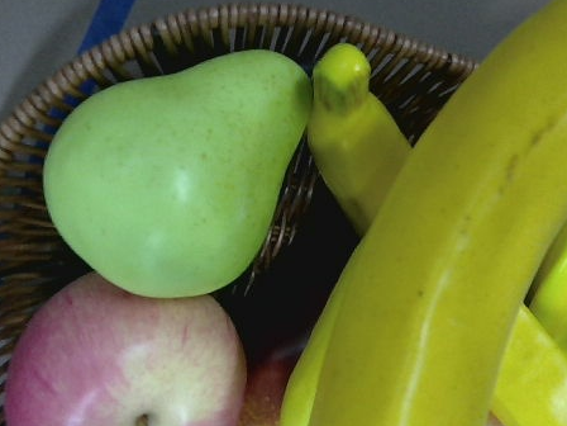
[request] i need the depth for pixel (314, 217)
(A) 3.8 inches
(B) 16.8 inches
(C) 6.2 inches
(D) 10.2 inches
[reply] (D)
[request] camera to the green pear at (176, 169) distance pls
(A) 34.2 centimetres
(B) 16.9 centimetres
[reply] (B)
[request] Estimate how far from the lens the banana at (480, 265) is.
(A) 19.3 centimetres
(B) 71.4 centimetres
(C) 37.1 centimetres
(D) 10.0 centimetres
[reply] (D)
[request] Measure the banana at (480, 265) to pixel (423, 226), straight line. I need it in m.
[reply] 0.012 metres
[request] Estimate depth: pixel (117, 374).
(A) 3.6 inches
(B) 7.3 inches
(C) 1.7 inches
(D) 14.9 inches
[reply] (B)
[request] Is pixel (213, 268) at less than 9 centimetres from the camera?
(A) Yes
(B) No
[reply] (B)
